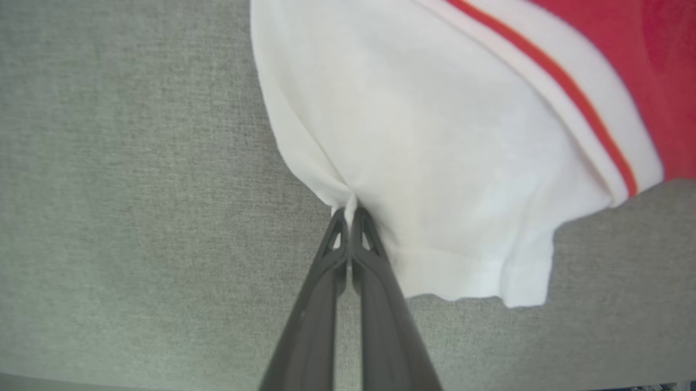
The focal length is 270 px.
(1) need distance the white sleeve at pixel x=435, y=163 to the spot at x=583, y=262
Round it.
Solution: 8 cm
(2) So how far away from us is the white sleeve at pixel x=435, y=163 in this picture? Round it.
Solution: 9 cm
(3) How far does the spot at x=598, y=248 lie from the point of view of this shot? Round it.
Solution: 10 cm
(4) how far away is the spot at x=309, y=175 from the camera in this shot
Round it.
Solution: 9 cm
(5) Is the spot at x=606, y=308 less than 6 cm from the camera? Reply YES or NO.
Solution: NO
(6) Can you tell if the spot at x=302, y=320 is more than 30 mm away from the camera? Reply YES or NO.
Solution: YES
